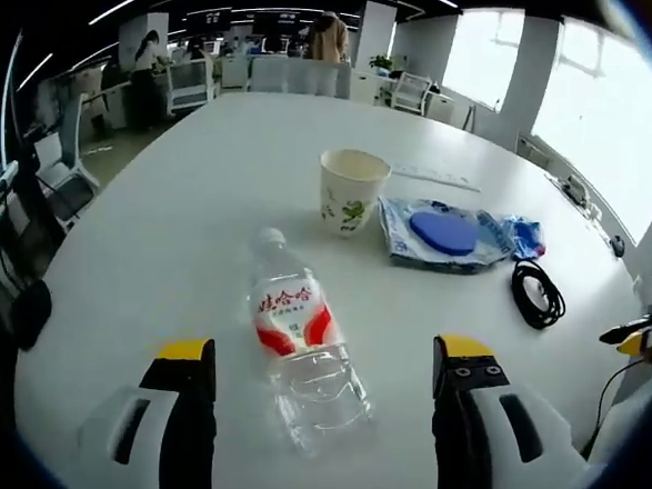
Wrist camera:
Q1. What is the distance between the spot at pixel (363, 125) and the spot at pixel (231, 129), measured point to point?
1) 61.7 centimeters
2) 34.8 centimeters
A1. 2

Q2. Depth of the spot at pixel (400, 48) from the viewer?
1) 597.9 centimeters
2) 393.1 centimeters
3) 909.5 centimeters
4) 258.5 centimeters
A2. 2

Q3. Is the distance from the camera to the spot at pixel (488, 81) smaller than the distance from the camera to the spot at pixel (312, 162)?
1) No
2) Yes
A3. 1

